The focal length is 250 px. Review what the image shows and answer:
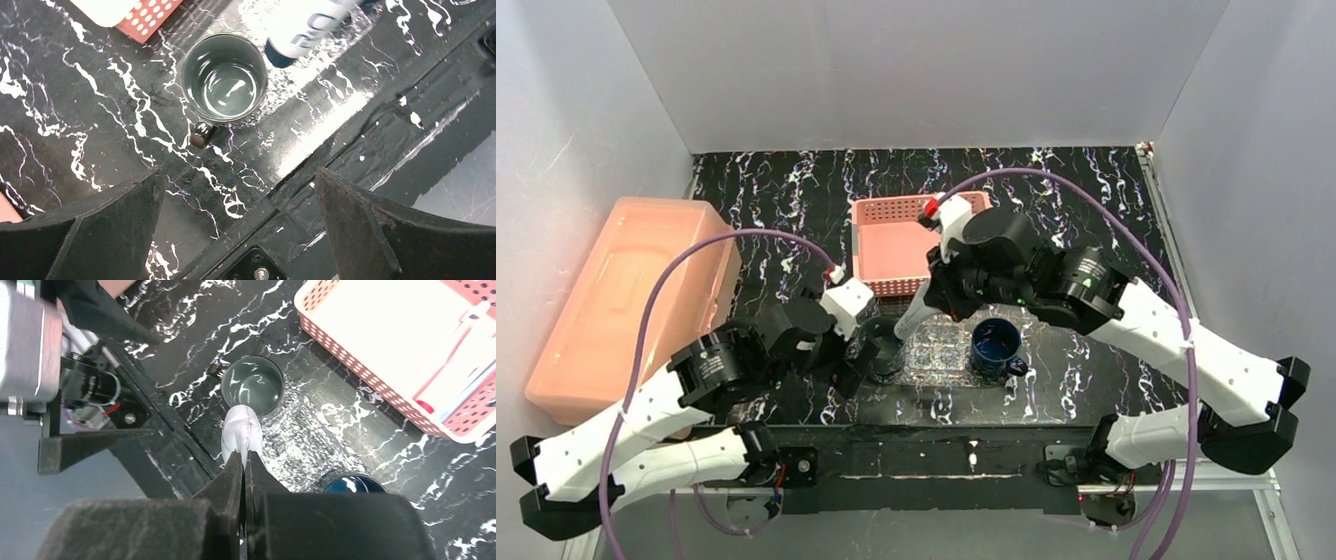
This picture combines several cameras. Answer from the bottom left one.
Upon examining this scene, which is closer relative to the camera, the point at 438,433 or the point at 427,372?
the point at 438,433

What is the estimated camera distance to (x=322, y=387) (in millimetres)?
423

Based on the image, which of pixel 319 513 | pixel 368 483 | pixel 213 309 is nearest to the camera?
pixel 319 513

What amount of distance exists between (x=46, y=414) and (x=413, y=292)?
1.664ft

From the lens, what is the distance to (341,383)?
41.7 cm

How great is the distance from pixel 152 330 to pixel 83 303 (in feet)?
1.055

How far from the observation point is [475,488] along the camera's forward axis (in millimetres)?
373

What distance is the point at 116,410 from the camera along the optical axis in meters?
0.492

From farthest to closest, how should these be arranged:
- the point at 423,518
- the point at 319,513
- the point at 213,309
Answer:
the point at 213,309 > the point at 423,518 > the point at 319,513

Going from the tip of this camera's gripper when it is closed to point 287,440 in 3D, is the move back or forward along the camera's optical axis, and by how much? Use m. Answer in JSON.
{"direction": "forward", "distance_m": 0.279}

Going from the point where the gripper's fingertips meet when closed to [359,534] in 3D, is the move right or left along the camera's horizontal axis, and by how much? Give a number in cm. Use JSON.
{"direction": "right", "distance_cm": 2.1}

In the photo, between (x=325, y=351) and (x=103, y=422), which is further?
(x=103, y=422)

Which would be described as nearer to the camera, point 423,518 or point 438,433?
point 438,433

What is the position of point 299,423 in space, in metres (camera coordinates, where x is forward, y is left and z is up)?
(0.427, -0.085, -0.001)

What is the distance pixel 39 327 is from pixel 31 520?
61.0 cm

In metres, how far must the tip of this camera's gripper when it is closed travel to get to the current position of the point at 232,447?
0.004

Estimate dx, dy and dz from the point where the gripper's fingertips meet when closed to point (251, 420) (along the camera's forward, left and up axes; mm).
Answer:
(12, -10, 19)

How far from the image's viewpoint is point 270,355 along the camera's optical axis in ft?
1.450

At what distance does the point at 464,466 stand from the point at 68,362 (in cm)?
60.8

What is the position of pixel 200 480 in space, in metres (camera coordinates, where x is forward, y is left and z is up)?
(0.459, 0.087, -0.105)

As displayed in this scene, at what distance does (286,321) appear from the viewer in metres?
0.440

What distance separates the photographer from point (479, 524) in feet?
1.212

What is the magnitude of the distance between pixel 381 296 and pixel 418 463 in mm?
274

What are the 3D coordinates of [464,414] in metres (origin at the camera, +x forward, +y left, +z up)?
(0.352, -0.303, 0.011)

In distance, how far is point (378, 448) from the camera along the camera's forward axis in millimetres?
401

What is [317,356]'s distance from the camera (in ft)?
1.402

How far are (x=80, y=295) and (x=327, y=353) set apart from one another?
0.353m
